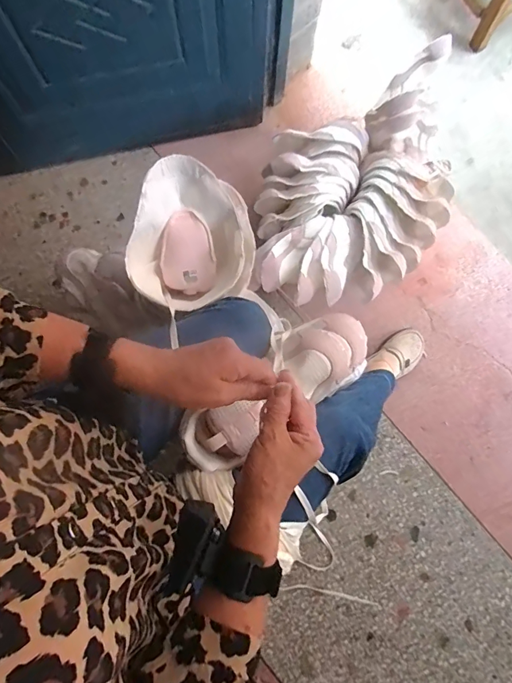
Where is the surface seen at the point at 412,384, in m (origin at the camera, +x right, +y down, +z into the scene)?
(0.383, 0.104, 1.003)

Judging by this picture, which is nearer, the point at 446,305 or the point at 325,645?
the point at 325,645

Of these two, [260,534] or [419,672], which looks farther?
[419,672]

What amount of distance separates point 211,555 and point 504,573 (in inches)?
36.91

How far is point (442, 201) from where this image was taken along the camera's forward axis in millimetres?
929

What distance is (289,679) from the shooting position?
872 millimetres

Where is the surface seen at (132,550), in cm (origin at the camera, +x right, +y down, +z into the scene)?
(-9.0, 15.2, 29.9)

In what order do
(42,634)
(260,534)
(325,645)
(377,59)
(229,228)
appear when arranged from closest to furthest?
(42,634)
(260,534)
(229,228)
(325,645)
(377,59)

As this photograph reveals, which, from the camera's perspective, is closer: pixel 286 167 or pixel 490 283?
pixel 286 167

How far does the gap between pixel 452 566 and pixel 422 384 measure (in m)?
0.414

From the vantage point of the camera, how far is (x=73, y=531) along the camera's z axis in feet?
0.880

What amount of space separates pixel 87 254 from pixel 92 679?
746 millimetres

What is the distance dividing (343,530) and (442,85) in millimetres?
1299

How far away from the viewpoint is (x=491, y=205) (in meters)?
1.204

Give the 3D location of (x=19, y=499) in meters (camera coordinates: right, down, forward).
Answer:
(-0.138, 0.092, 0.240)

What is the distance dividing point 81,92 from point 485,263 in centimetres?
108.3

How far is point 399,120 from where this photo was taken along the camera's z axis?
904 millimetres

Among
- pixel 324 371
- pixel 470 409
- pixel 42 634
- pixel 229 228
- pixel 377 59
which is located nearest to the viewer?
pixel 42 634

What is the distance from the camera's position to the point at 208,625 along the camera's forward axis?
1.049ft

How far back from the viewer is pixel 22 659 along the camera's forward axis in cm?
18.9

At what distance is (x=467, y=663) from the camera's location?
2.994ft

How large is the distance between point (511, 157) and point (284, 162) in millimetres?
787

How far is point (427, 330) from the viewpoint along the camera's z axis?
1.042 meters
